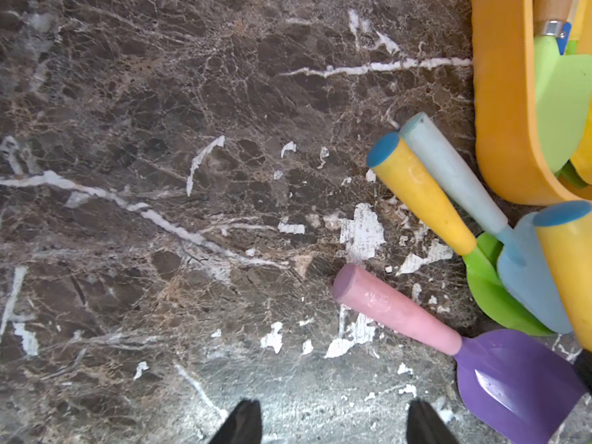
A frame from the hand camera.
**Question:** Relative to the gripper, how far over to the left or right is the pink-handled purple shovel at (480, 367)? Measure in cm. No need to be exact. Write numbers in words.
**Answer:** right by eleven centimetres

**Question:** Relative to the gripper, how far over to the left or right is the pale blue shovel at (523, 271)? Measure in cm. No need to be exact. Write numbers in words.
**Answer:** right by fourteen centimetres

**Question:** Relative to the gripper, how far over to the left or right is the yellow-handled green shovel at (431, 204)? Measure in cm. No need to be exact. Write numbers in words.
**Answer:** right by six centimetres

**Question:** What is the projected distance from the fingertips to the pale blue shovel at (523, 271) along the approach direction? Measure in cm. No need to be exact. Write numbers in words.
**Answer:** fourteen centimetres

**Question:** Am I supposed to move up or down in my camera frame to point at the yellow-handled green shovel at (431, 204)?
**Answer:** up

